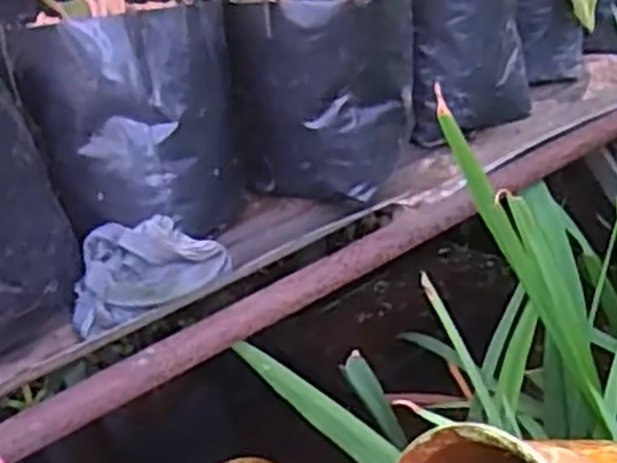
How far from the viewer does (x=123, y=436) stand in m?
1.312

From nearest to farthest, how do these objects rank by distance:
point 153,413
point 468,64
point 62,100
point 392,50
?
point 62,100 < point 392,50 < point 468,64 < point 153,413

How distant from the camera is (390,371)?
1.555 m

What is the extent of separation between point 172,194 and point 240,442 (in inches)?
32.31

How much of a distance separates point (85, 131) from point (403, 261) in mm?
1246

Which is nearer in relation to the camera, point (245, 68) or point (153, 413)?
point (245, 68)

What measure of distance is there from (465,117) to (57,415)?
433 millimetres

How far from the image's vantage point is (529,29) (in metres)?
0.827

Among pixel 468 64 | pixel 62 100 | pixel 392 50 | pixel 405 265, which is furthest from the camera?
pixel 405 265

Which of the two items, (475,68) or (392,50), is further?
(475,68)

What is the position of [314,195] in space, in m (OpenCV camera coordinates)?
(0.005, -0.030, 0.697)

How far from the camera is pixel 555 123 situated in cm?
82.7

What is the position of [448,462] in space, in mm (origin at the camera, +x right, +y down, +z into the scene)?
(75, 123, 438)

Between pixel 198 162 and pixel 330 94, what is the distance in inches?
4.70

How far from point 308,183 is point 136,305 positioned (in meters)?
0.182

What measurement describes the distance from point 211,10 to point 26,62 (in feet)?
0.460

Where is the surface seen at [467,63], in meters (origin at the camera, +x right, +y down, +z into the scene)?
(0.138, -0.145, 0.732)

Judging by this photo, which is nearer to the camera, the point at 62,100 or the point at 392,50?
the point at 62,100

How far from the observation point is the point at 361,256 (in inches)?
25.80

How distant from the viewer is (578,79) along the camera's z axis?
872mm

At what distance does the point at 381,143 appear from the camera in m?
0.683

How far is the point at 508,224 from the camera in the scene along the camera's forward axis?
23.30 inches

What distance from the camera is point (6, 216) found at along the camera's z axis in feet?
1.724
